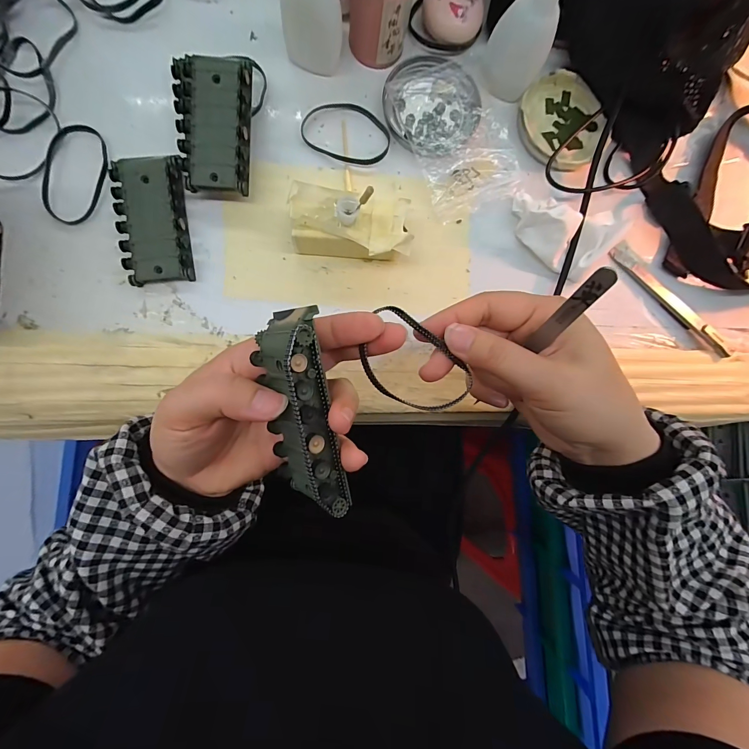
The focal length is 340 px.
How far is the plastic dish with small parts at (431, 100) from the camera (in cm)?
27.7
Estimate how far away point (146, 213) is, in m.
0.24
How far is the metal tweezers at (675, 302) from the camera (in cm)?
29.2
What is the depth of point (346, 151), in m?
0.27
